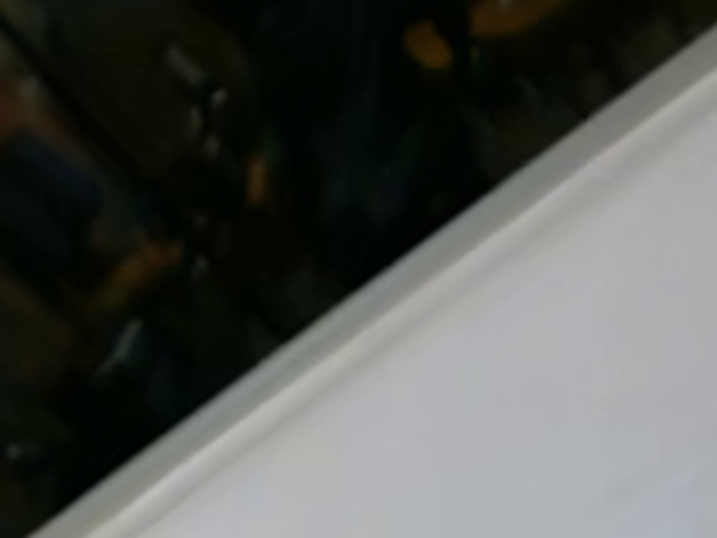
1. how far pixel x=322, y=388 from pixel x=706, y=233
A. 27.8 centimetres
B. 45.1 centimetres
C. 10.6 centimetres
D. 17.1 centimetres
A. 27.8 centimetres
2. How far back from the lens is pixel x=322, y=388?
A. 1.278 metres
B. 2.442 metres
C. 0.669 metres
C. 0.669 metres
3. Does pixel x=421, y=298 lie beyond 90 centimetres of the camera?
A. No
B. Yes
A. No
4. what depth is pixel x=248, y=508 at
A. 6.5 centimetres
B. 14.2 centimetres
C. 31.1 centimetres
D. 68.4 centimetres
D. 68.4 centimetres
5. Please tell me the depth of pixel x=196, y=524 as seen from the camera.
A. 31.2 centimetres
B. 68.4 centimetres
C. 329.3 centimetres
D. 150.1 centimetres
B. 68.4 centimetres
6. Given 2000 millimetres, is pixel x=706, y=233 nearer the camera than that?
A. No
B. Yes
B. Yes
